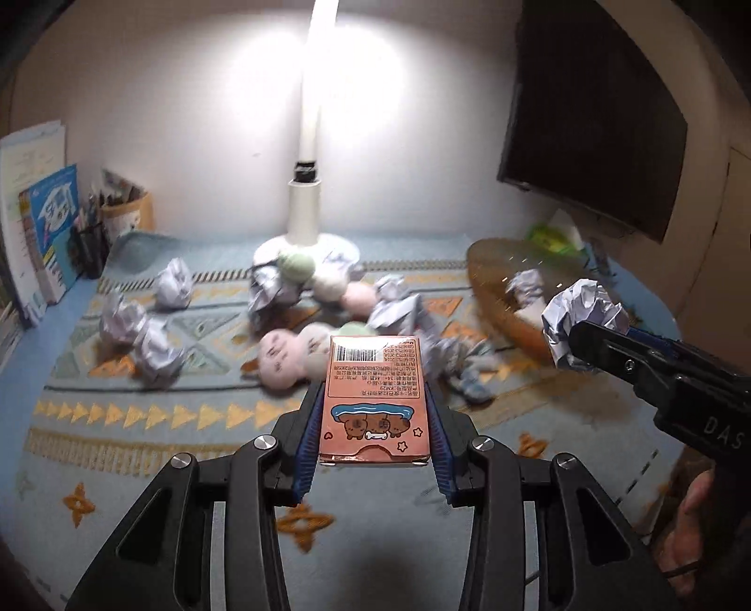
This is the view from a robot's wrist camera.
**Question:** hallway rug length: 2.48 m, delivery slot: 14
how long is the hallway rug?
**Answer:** 2.48 m

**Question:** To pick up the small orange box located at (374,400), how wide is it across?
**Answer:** It's about 4 centimeters across.

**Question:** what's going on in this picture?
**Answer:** a gripper is holding a small box over a table with a patterned cloth, with crumpled paper, soft-looking pastel toys, a white lamp and a bowl on it, while another gripper on the right holds a ball of crumpled paper.

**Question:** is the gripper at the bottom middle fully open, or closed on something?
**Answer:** it's closed on something, a small orange-pink box.

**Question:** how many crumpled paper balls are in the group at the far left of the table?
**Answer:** there are three.

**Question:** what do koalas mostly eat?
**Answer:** they mostly eat eucalyptus leaves.

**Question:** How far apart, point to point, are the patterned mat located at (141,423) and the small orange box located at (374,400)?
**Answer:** Around 22 centimeters, point to point.

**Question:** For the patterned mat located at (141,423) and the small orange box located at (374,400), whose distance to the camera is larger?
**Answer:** The patterned mat is further away.

